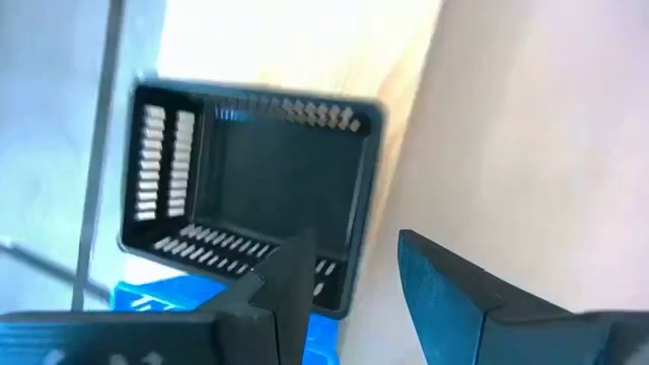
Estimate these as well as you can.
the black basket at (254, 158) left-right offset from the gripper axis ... left 73 millimeters
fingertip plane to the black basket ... 173 millimeters
